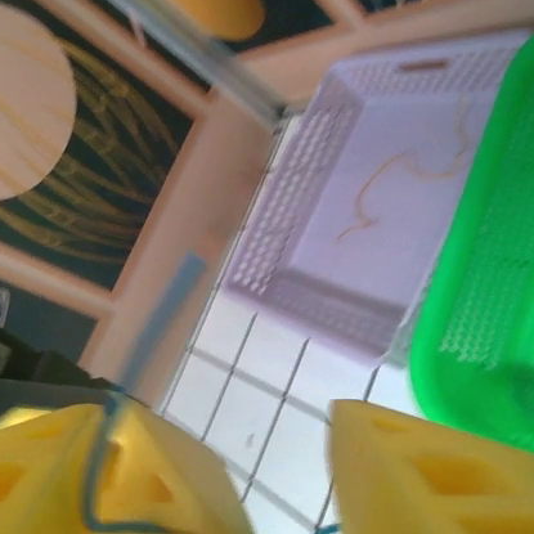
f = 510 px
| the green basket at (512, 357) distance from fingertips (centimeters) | 41.8 |
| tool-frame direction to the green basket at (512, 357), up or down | down |
